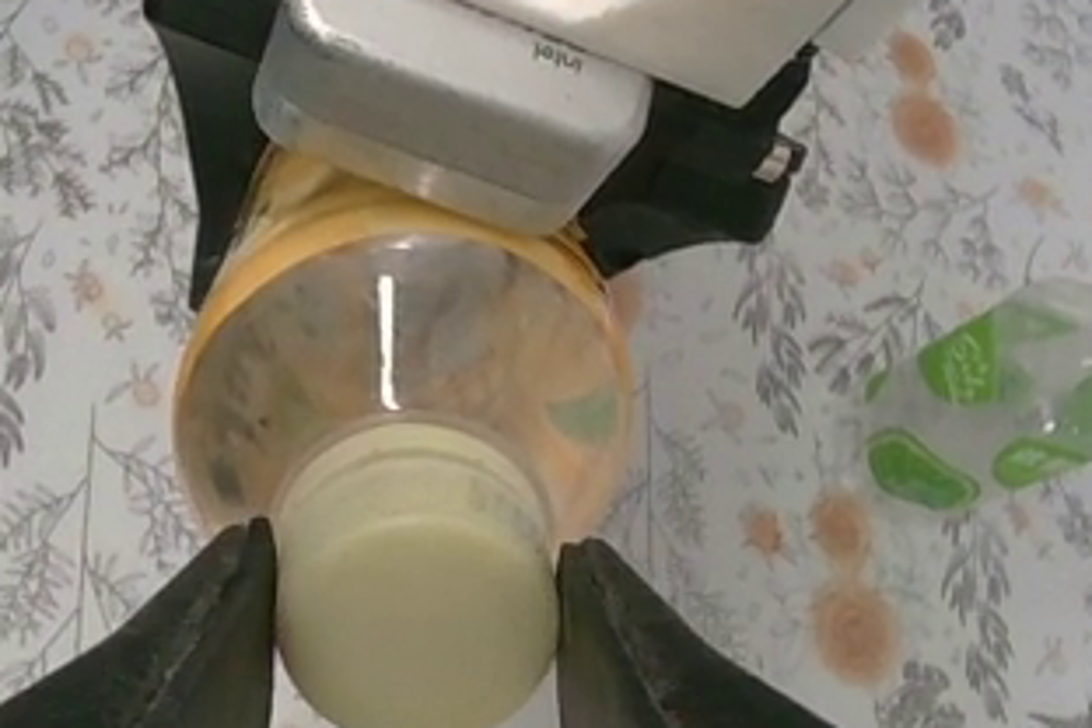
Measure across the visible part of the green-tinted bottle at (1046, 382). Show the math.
Physical size ≈ 6.7 cm
Edges: (1012, 294), (1079, 467)
Size in pixels = sqrt((1079 - 1012)^2 + (467 - 294)^2) = 186 px
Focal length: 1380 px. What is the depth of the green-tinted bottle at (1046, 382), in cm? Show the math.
Depth = focal length * physical size / size in pixels = 1380 * 6.7 / 186 = 49.7 cm
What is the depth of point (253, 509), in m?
0.18
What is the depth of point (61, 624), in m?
0.43
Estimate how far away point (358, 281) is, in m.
0.17
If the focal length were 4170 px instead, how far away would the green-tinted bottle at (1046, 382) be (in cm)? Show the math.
Depth = focal length * physical size / size in pixels = 4170 * 6.7 / 186 = 150.2 cm
